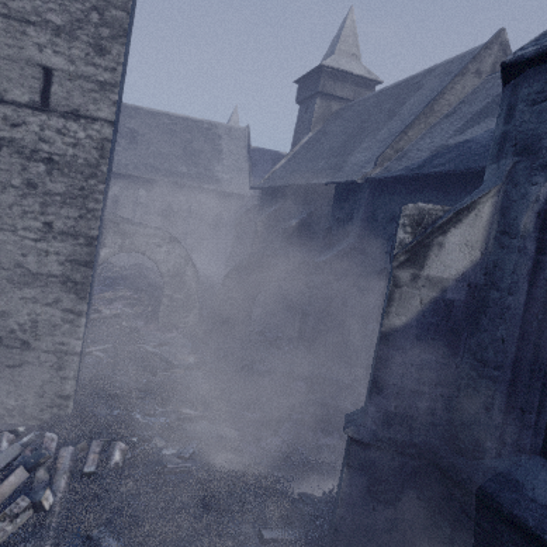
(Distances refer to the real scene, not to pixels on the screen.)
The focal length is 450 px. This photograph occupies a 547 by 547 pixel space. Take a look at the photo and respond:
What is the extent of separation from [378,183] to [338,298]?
450 cm

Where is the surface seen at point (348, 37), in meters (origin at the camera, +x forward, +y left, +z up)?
(30.14, -4.77, 15.72)

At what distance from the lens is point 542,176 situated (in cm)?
568

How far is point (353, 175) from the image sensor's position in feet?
58.5

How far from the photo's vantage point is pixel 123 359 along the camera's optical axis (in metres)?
13.4

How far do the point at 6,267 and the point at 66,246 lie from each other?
1.26m

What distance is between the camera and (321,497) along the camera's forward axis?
350 inches

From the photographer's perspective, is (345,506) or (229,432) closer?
(345,506)

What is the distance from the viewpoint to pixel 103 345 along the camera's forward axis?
14.2 meters

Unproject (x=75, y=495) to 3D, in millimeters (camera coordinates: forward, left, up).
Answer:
(7136, 3259, -3623)

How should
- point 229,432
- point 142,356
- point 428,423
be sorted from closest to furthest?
point 428,423 < point 229,432 < point 142,356

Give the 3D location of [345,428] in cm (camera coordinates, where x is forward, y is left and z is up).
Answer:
(676, -97, -219)

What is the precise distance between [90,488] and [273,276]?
1164 centimetres

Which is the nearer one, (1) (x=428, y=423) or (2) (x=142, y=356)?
(1) (x=428, y=423)

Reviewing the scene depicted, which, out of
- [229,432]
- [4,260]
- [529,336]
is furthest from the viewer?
[229,432]

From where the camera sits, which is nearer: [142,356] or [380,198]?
[142,356]

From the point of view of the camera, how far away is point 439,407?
6526mm

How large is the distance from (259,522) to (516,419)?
4.22 metres

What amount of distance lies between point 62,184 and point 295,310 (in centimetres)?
1441

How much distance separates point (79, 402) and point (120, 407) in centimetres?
96

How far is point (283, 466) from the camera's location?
31.3 ft

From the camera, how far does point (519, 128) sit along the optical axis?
5.97 metres

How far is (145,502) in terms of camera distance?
7014mm
